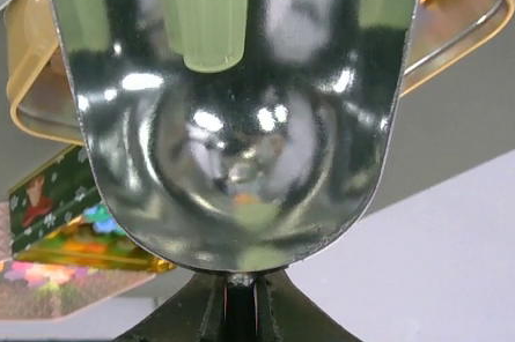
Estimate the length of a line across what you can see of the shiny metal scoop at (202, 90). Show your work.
Actual span ≈ 6.5 cm
Edges: (72, 90), (398, 90)
Apparent span = 398 − 72 = 326 px
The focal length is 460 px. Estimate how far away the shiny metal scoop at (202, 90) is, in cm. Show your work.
Depth = focal length × actual span / apparent span = 460 × 6.5 / 326 = 9.2 cm
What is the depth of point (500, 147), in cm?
55.4
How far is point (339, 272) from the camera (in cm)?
69.0
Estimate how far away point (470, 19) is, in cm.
24.0
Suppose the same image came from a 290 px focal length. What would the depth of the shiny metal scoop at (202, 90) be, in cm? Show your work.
Depth = focal length × actual span / apparent span = 290 × 6.5 / 326 = 5.8 cm
